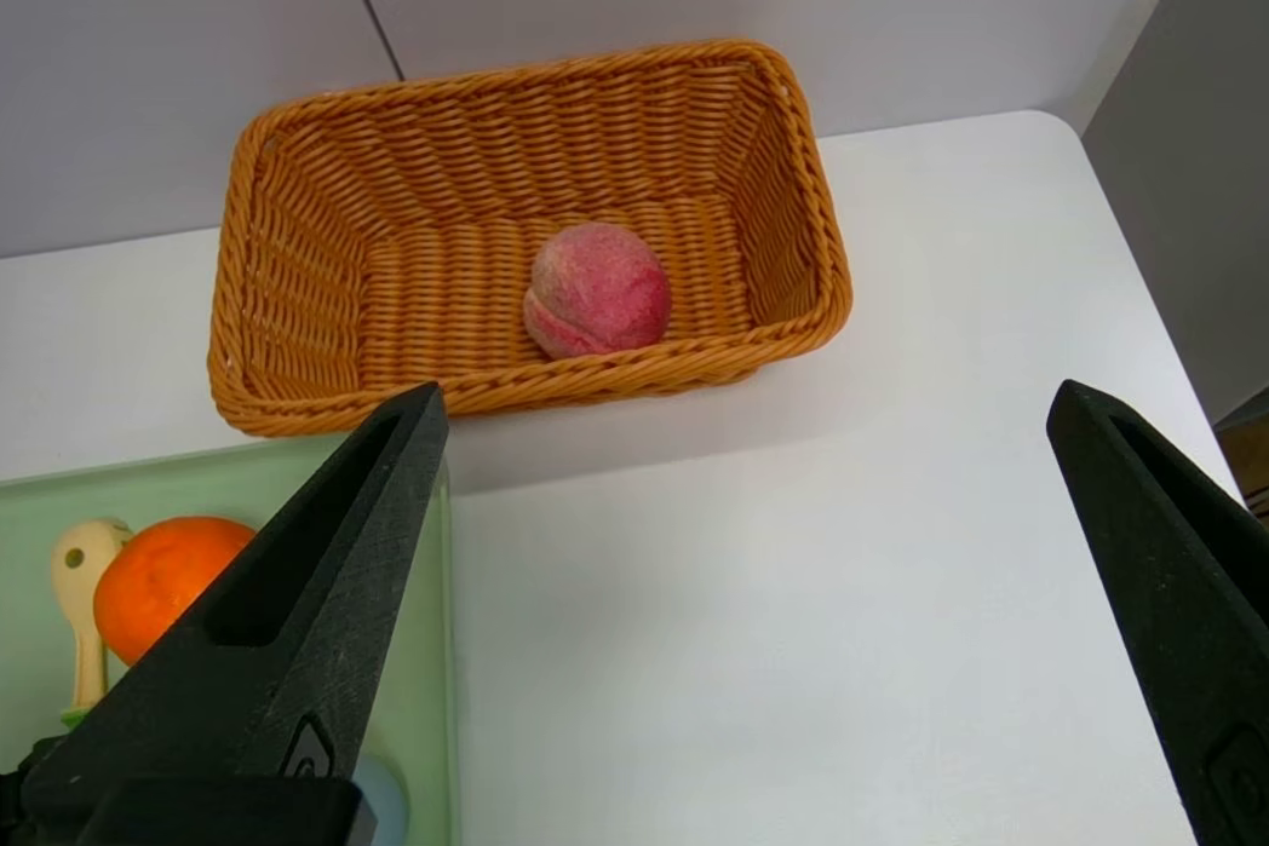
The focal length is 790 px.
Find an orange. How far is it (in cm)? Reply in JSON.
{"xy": [172, 558], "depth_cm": 33.2}
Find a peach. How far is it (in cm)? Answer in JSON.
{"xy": [598, 298], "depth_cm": 36.9}
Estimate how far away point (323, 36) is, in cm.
39.4
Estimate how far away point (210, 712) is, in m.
0.064
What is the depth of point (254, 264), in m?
0.386
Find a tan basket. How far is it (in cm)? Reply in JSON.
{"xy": [409, 185], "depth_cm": 45.5}
